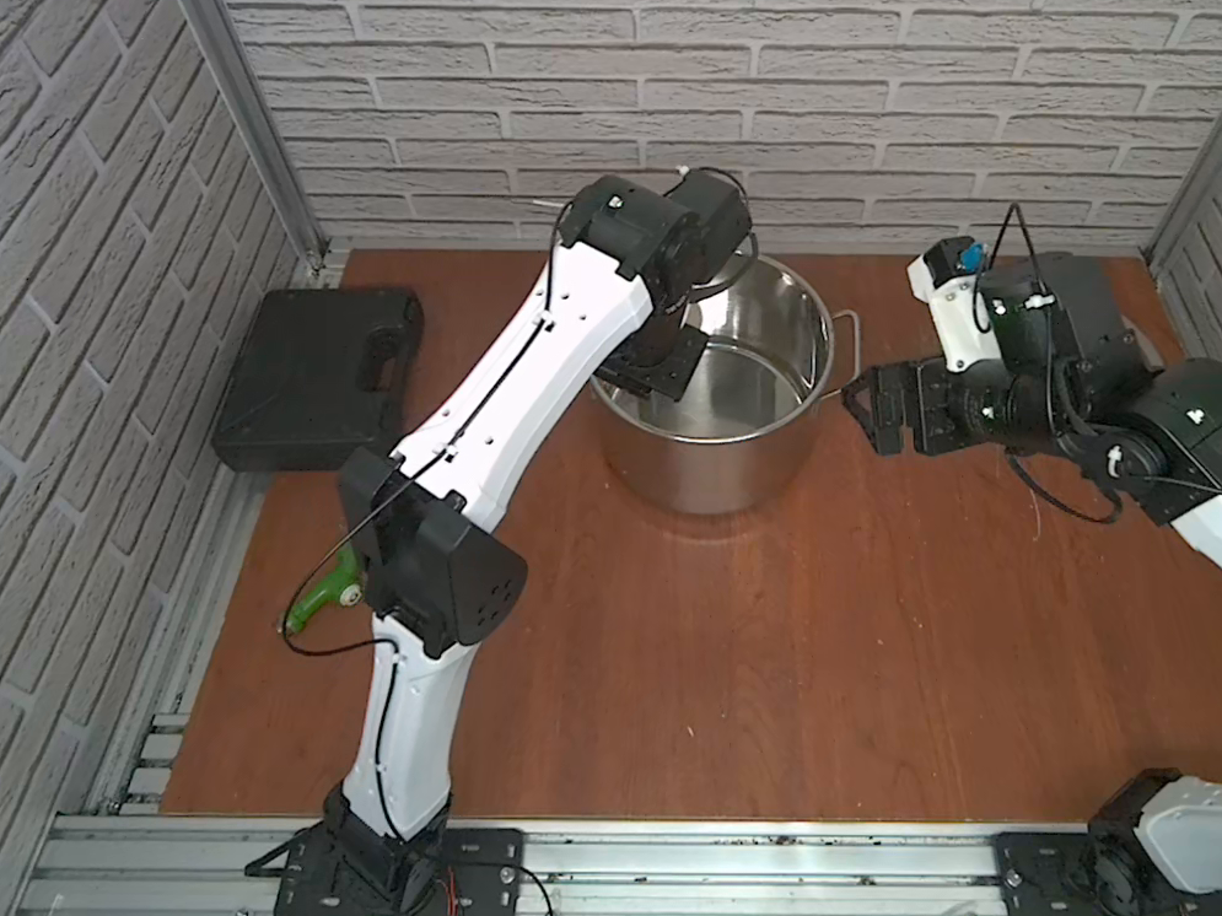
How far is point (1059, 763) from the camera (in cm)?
82.2
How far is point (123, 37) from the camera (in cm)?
85.5
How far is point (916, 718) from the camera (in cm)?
84.4
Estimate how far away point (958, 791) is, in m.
0.806
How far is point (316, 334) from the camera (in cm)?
106.0
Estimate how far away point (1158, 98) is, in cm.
108.4
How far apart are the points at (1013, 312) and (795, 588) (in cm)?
50.0
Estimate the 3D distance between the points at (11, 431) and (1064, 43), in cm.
110.9
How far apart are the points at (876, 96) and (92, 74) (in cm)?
82.1
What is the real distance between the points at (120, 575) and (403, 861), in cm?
43.5
